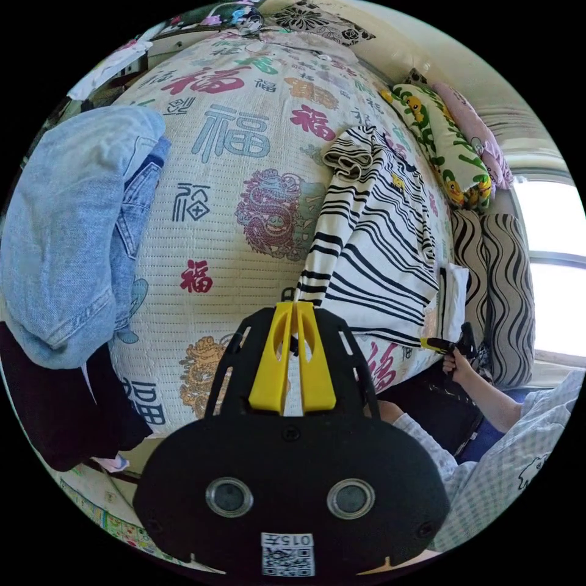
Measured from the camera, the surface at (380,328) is 0.404 m away.
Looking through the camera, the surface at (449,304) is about 0.582 m away.
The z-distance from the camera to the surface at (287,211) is 0.290 m.
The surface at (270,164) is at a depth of 0.266 m.
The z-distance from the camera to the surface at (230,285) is 0.262 m.
